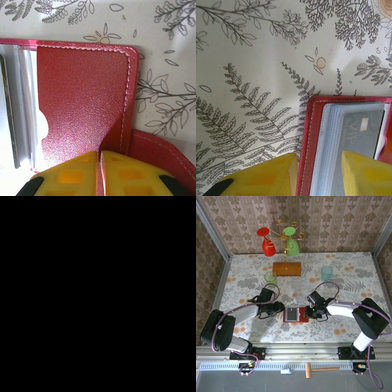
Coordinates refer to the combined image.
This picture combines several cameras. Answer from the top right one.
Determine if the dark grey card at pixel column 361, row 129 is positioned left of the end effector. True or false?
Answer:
False.
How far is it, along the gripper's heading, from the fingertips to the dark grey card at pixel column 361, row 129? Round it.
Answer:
Still 4 centimeters.
